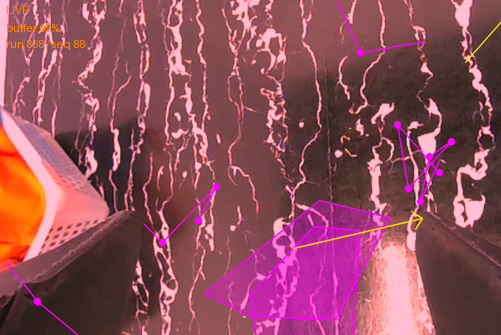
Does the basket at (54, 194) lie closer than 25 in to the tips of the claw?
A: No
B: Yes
B: Yes
